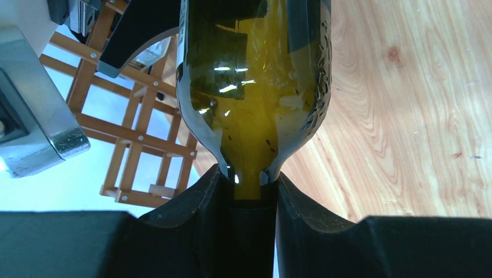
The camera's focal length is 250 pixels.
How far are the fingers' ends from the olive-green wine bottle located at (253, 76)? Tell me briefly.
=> The fingertips are 2.7 in from the olive-green wine bottle located at (253, 76).
